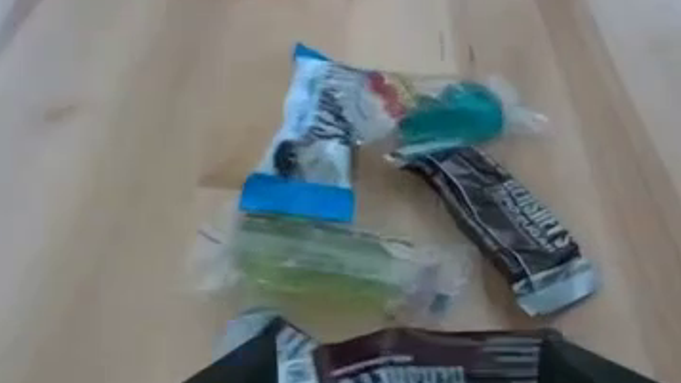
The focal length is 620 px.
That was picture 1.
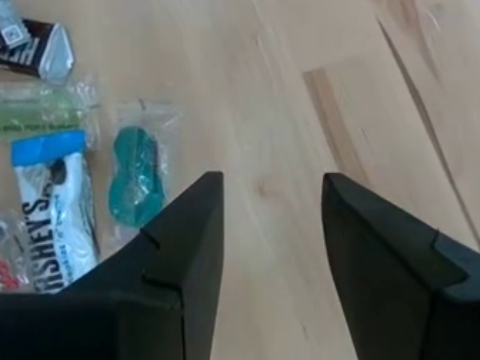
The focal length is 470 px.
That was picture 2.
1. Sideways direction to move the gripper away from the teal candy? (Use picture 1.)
Left
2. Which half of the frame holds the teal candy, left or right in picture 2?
Left
